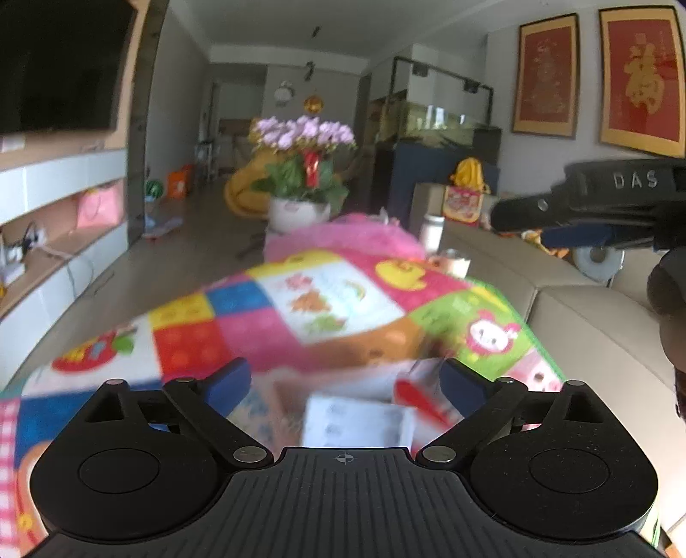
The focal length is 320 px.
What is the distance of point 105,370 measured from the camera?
295 millimetres

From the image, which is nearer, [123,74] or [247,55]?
[123,74]

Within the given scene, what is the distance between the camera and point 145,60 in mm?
1631

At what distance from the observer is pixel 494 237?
1.702 meters

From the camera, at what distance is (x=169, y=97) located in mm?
2985

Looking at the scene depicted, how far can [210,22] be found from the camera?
314.6cm

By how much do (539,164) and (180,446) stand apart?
256.6 centimetres

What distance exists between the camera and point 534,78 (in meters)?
1.800

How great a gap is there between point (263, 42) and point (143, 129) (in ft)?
11.522

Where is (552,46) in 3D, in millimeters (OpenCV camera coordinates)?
(1581, -1792, 1530)

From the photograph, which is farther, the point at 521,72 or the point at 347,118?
the point at 347,118

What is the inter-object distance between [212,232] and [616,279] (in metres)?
2.869

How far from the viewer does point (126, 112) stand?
5.271 ft

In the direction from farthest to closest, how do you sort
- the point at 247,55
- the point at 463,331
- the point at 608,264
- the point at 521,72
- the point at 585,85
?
1. the point at 247,55
2. the point at 521,72
3. the point at 585,85
4. the point at 608,264
5. the point at 463,331

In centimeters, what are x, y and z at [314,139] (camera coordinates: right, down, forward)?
(-10.7, -53.0, 110.1)

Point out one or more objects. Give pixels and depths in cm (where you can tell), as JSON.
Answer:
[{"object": "colourful play mat", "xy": [343, 300], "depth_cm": 55.1}, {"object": "beige sofa", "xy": [579, 322], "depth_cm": 91.3}, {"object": "blurred white battery charger", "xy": [356, 423]}, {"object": "blurred pink box", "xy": [291, 395], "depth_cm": 26.1}]

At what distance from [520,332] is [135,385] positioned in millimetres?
606

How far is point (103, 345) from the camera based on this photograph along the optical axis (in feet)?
1.084
